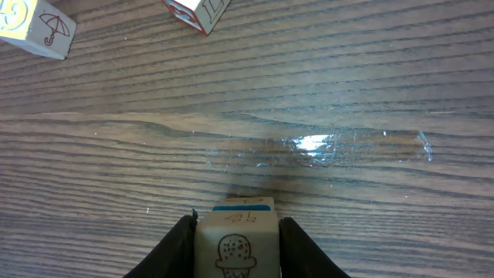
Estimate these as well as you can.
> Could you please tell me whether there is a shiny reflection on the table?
Yes, there is.
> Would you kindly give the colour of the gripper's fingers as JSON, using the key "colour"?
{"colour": "black"}
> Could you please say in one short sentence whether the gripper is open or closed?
The gripper is closed around a block.
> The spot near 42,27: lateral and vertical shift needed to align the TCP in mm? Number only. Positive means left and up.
(+133, +69)
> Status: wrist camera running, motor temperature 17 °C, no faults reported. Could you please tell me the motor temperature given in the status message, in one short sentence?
The motor temperature is 17 °C.
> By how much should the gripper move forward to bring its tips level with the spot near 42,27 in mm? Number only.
105
